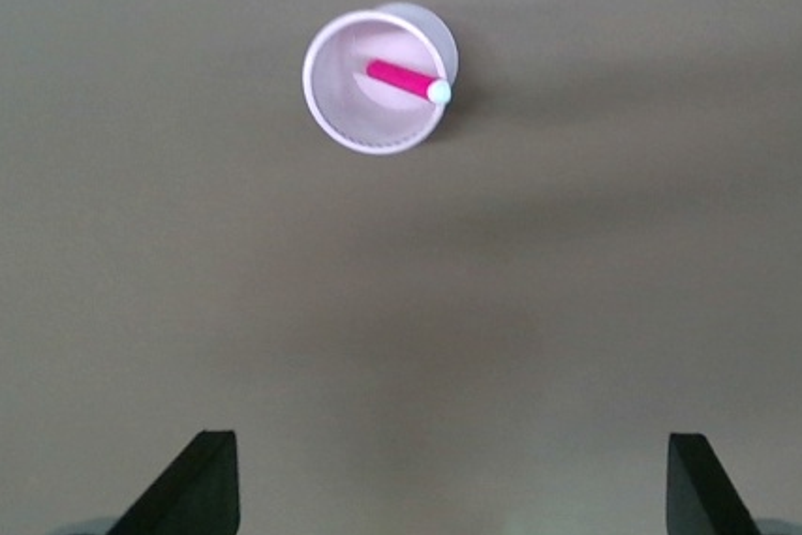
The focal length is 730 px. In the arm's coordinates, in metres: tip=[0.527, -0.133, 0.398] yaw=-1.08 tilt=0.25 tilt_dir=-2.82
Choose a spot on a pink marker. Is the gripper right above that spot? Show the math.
Pink marker: at (431, 87)
Going straight down, the gripper lands at: (509, 74)
Error right in the image ≈ -0.043 m
Error up in the image ≈ 0.016 m
Image right, in the arm's axes = (cos(yaw), sin(yaw)) = (cos(-1.08), sin(-1.08)) = (0.471, -0.882)
Image up, in the arm's axes = (-sin(yaw), cos(yaw)) = (0.882, 0.471)
Move = error right × image right + error up × image up = -0.043 × (0.471, -0.882) + 0.016 × (0.882, 0.471) = (-0.006, 0.045) m
Goal = tip + move = (0.527, -0.133) + (-0.006, 0.045) = (0.521, -0.088) m
Length of the move = √((-0.006)² + 0.045²) = 0.045 m
Lined up (within 0.02 m)? 0.045 ≥ 0.02, so no
